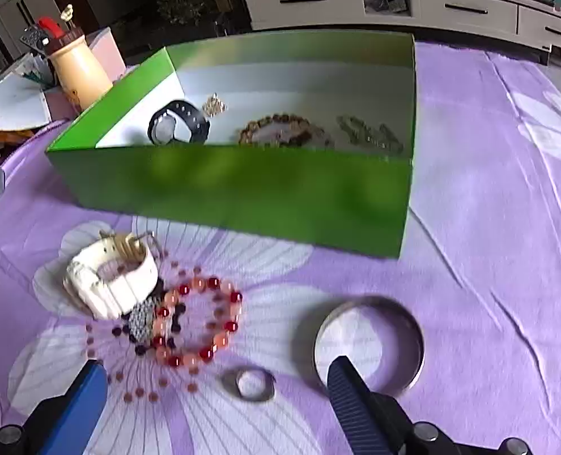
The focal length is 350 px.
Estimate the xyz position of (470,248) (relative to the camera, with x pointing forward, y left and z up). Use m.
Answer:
(0.203, -0.124, -0.009)

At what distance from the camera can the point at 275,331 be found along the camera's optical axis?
0.186 m

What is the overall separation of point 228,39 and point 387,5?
5.358 feet

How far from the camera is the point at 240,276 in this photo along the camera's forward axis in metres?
0.215

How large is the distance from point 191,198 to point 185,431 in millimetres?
146

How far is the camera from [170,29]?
64.37 inches

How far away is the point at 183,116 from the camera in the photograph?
27.3cm

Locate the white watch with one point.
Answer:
(111,277)

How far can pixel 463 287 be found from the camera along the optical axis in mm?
186

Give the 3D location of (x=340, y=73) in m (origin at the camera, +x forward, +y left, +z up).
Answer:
(0.326, -0.065, 0.156)

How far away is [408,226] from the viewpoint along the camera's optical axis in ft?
0.730

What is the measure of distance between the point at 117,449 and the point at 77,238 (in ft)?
0.618

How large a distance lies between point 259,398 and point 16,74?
65.0 cm

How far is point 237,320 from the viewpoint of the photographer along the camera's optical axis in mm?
193

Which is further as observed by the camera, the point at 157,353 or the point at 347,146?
the point at 347,146

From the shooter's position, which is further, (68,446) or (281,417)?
(281,417)

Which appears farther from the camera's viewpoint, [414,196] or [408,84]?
[408,84]

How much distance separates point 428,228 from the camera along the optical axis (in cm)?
21.8
